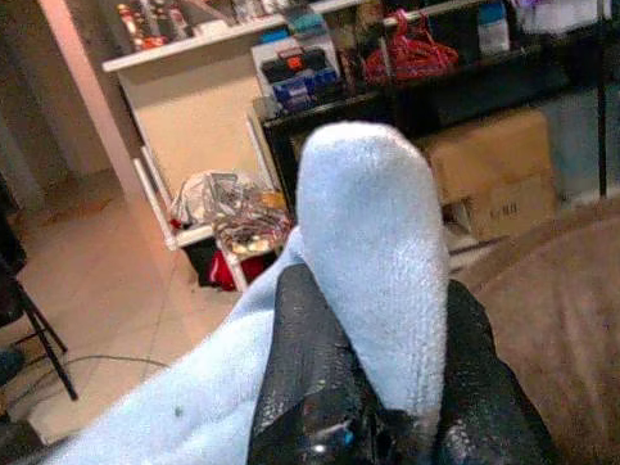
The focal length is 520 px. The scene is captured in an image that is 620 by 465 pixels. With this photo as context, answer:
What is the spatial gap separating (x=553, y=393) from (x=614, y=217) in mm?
224

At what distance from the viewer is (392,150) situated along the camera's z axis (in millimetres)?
60

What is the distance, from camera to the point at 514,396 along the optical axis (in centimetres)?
6.2

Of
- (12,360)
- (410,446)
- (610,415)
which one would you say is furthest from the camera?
(610,415)

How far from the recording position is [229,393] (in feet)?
0.302

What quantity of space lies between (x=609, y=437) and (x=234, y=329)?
25.75 inches

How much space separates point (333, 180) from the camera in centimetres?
6.2

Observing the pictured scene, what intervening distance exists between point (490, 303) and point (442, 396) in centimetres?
61.9

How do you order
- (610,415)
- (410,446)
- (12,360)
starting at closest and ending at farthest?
(410,446), (12,360), (610,415)

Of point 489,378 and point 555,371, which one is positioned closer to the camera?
point 489,378

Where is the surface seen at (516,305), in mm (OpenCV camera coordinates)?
(253, 89, 623)

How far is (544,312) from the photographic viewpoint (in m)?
0.607

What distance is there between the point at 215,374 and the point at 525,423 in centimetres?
5.9

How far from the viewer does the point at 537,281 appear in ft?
2.022

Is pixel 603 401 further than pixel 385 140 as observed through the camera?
Yes

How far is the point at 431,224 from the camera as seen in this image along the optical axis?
0.062 m

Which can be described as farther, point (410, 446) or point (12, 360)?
point (12, 360)

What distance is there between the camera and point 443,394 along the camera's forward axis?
61mm

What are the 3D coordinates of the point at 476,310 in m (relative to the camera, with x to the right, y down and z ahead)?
(0.025, 0.012, 0.076)

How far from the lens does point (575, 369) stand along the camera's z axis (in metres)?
0.597

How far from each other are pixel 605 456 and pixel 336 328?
27.42 inches

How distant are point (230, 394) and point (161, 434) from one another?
0.017 metres

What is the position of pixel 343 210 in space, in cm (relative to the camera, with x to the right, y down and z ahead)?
(0.4, -0.3, 6.3)
